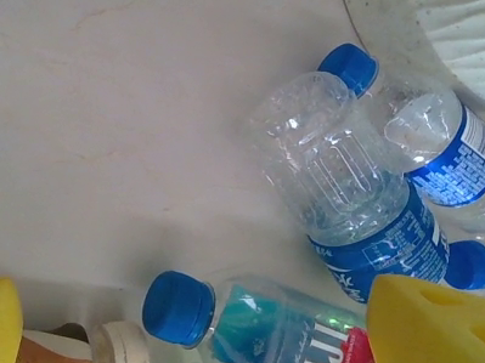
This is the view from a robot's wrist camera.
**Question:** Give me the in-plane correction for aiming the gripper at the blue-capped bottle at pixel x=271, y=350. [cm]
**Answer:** 3.8 to the right, 11.8 down

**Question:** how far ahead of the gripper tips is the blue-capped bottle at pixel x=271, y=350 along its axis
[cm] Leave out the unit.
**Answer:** 8.3

